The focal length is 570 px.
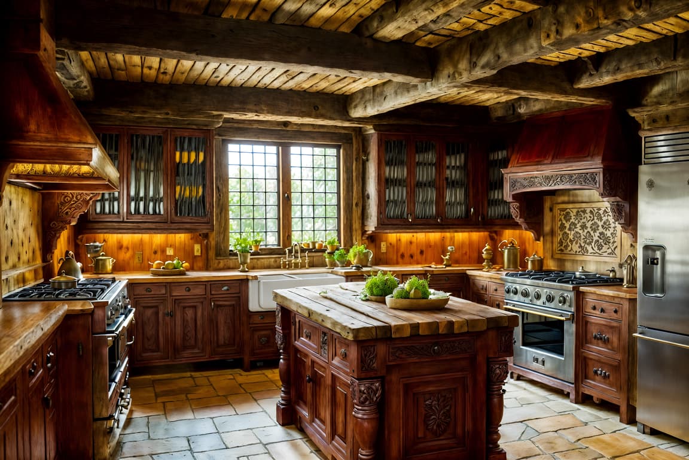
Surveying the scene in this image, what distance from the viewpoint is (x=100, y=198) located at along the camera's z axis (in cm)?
595

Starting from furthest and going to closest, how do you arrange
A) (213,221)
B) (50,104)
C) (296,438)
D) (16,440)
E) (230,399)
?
(213,221), (230,399), (296,438), (50,104), (16,440)

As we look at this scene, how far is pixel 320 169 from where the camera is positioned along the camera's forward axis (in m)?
7.28

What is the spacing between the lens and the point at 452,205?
730 cm

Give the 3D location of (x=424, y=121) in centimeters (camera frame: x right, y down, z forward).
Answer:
(98, -133, 693)

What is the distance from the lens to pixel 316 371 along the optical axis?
4.00m

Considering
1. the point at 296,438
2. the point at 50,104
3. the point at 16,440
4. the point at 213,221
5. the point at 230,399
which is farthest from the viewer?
the point at 213,221

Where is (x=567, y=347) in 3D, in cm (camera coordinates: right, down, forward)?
(207, 108, 525)

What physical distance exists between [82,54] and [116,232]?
2.03 meters

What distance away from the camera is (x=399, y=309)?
3.72 metres

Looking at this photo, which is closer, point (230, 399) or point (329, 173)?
point (230, 399)

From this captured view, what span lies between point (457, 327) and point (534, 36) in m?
2.01

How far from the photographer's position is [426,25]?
3906 mm

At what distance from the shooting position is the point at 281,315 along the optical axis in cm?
453

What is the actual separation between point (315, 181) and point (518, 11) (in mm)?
3855

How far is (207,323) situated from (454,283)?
116 inches

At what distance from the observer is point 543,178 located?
5.98 meters

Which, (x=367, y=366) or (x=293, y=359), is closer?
(x=367, y=366)

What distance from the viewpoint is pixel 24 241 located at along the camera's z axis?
4.59 m

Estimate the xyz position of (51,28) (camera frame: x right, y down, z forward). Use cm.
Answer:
(-174, -119, 337)

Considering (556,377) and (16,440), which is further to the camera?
(556,377)

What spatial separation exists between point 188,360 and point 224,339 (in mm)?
434

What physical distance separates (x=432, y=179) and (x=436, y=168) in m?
0.16
